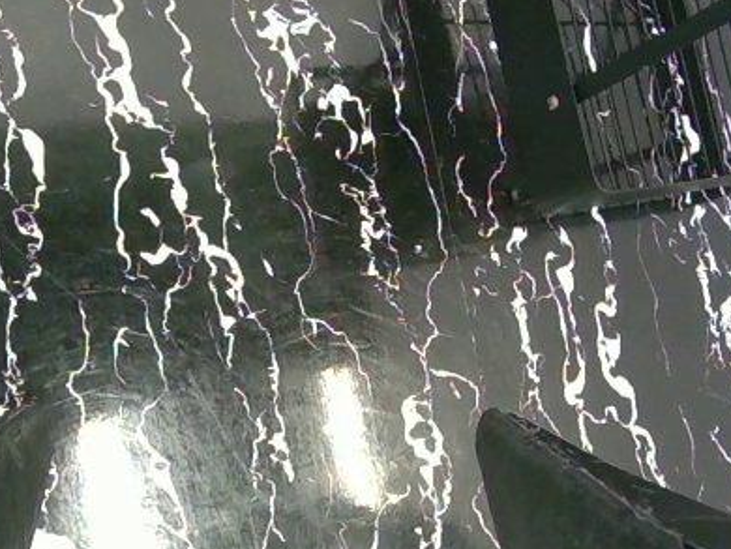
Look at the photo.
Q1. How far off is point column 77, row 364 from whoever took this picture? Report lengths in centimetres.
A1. Roughly 33.7 centimetres

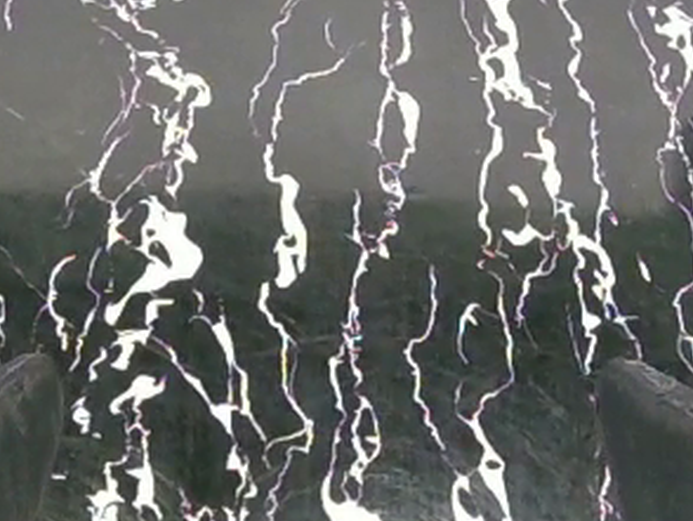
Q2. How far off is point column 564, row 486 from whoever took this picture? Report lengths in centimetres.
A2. Roughly 39.3 centimetres

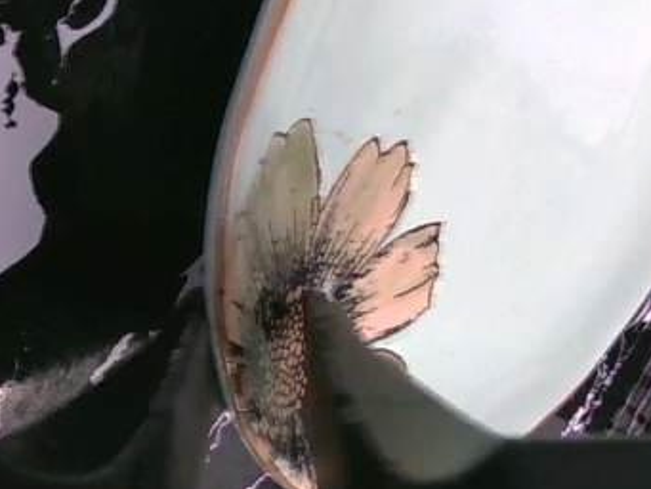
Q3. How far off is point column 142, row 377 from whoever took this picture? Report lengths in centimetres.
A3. Roughly 9.7 centimetres

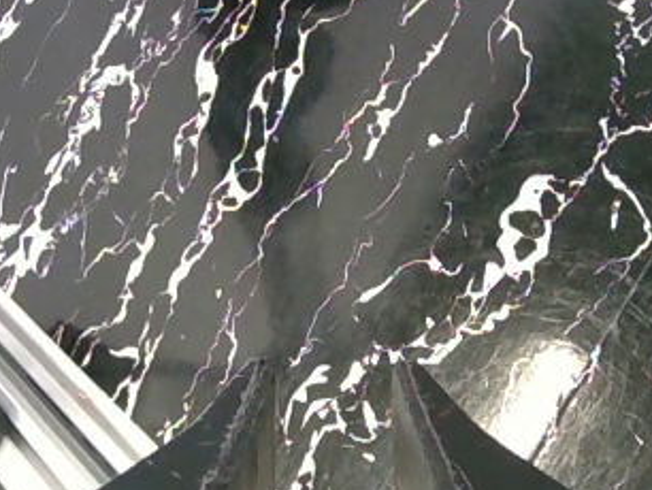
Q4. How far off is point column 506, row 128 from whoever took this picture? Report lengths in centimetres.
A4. Roughly 35.7 centimetres

